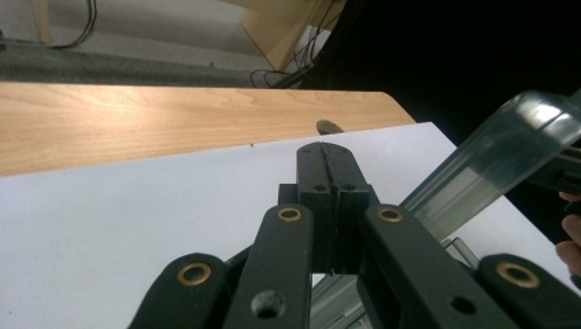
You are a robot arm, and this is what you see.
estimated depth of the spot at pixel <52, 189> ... 166 mm.
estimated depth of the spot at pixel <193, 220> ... 195 mm.
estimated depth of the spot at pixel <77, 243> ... 155 mm.
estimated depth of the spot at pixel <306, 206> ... 81 mm.
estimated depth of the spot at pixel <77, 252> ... 152 mm.
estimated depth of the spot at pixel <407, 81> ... 1121 mm.
